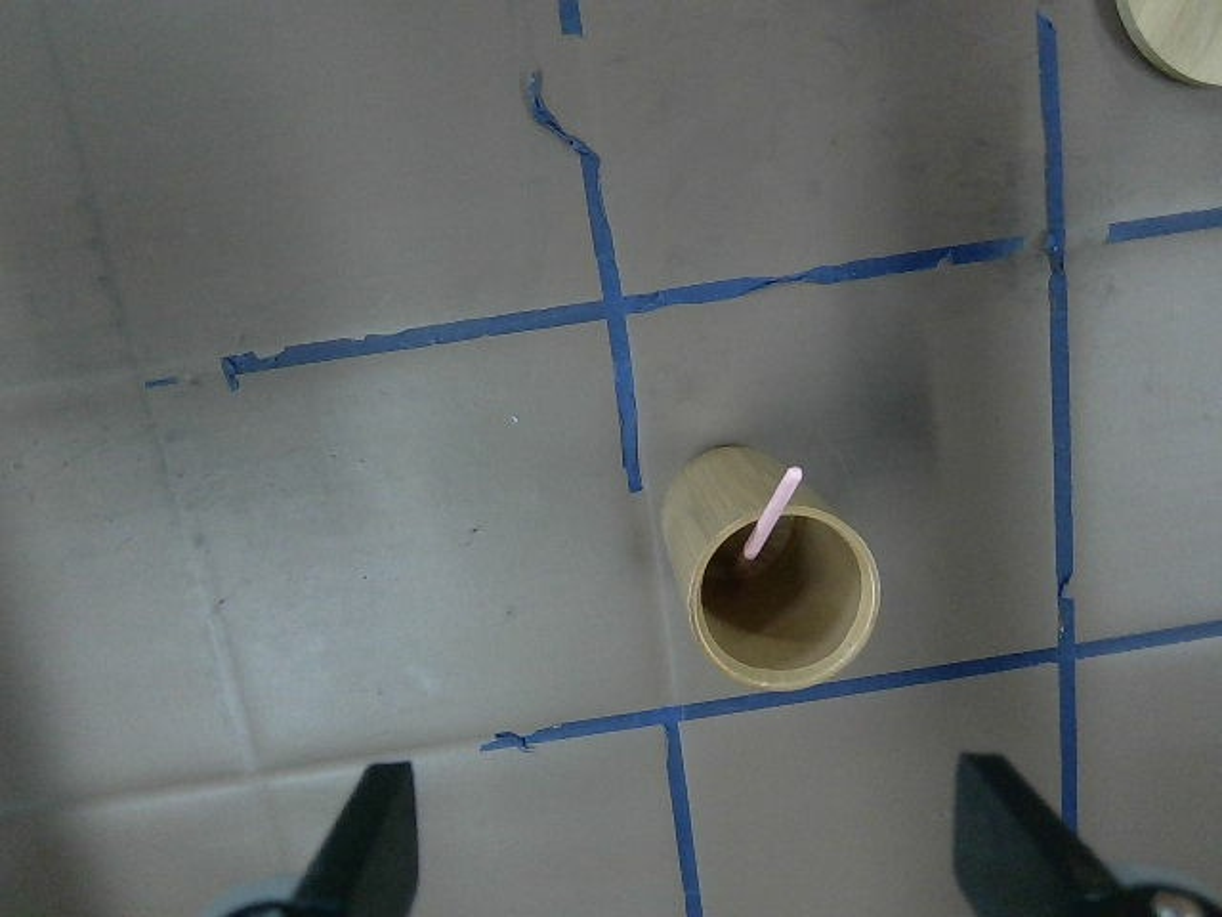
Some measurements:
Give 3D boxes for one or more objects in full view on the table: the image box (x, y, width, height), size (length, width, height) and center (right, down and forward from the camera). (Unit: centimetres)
wooden cup: [663, 447, 217, 243], [8.3, 8.0, 12.6], [7.0, 4.3, 42.8] cm

